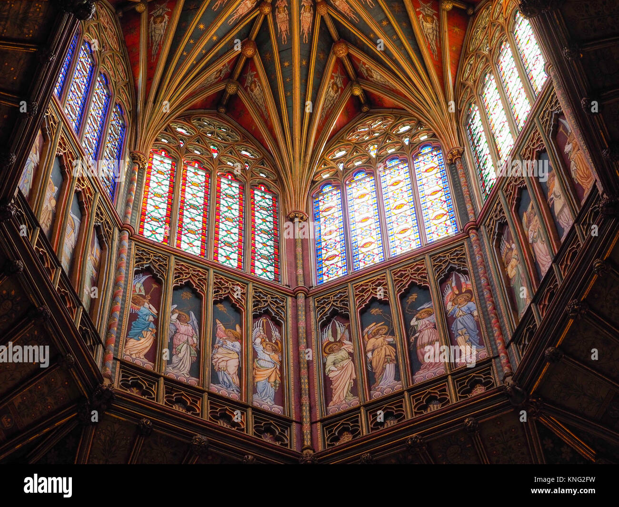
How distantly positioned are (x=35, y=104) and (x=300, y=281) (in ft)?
31.7

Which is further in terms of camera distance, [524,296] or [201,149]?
[201,149]

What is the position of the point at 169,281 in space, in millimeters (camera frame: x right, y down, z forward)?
(-3131, 619, 20531)

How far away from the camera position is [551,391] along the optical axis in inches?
651

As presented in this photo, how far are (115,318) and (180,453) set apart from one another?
3.18 m

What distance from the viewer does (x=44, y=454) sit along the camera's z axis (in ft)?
52.1

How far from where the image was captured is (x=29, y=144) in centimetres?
1448

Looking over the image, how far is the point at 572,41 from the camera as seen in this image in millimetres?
14352

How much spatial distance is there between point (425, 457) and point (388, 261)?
5.75 meters

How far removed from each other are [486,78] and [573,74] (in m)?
9.07

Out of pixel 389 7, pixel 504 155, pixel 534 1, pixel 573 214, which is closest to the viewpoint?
pixel 534 1

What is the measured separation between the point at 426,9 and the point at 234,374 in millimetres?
12013

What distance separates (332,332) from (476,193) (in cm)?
490

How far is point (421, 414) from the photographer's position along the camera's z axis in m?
18.0

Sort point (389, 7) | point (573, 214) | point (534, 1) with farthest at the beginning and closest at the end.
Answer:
1. point (389, 7)
2. point (573, 214)
3. point (534, 1)

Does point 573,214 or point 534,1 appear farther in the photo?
point 573,214

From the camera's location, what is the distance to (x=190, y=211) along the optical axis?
23344 millimetres

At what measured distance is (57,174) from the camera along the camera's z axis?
1833 centimetres

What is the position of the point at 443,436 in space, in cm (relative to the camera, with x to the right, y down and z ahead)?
(253, 345, 1727)

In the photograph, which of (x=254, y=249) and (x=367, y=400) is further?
(x=254, y=249)

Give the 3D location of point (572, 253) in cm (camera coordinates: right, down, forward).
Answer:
(470, 1, 1639)

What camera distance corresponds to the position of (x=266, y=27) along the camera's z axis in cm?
2633

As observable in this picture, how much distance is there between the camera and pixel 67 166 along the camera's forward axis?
61.6ft
